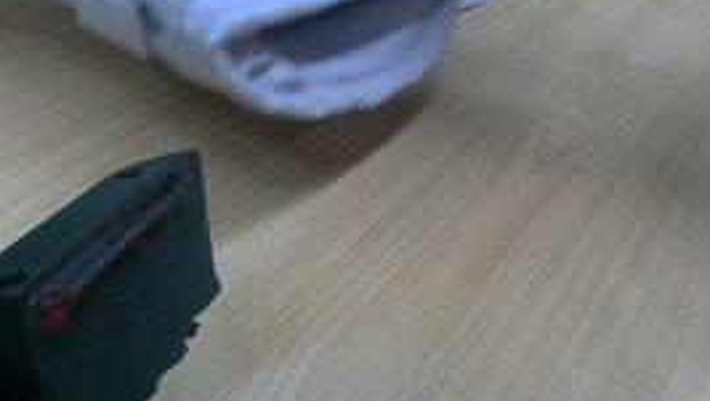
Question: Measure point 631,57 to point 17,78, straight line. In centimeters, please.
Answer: Best guess: 26.9 cm.

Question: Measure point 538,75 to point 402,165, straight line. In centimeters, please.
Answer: Best guess: 9.5 cm.

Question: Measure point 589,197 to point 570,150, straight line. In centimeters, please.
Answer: Best guess: 2.8 cm.

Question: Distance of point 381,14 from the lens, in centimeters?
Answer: About 19.2 cm.

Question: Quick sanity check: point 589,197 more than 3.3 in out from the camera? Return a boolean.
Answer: true

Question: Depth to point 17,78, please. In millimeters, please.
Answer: 237 mm, roughly.

